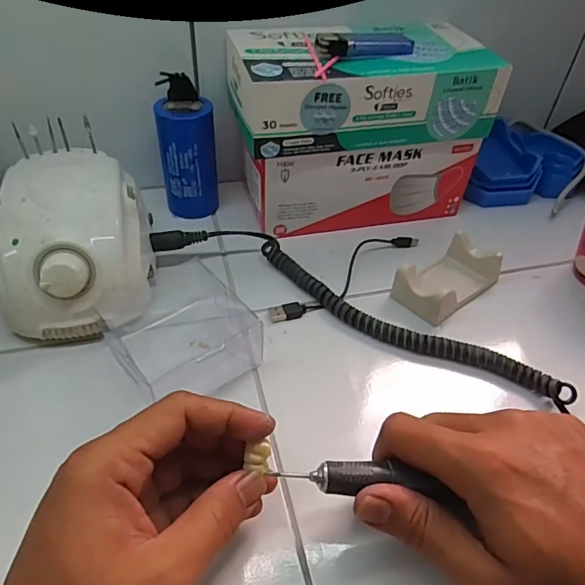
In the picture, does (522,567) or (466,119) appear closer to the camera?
(522,567)

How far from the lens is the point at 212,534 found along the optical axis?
0.212m

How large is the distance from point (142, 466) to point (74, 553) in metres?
0.041

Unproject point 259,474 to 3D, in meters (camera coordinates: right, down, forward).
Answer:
(-0.017, 0.092, 0.246)

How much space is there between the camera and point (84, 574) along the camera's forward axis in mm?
179

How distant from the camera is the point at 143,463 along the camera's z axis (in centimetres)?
21.4

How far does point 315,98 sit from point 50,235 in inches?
8.21

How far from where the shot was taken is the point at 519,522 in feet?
0.652

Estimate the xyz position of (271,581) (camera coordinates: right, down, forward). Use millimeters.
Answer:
(-11, 148, 248)

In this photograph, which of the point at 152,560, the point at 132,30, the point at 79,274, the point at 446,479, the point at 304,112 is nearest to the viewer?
the point at 152,560

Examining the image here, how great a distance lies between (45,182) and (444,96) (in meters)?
0.311

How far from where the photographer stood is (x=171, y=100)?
1.356 ft

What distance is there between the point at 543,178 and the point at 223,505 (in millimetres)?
465

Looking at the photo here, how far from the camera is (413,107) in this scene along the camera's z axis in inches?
15.05

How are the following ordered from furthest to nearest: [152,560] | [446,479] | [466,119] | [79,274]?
[466,119]
[79,274]
[446,479]
[152,560]

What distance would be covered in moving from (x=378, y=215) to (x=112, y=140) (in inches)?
12.44

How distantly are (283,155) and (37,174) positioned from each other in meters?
0.185

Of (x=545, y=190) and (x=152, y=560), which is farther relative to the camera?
(x=545, y=190)

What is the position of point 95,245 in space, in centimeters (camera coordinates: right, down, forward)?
(-13.5, -3.3, 33.2)

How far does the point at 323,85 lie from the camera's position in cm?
35.1

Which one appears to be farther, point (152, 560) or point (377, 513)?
point (377, 513)

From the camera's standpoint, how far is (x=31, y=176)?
358 millimetres

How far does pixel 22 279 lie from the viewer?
1.054ft
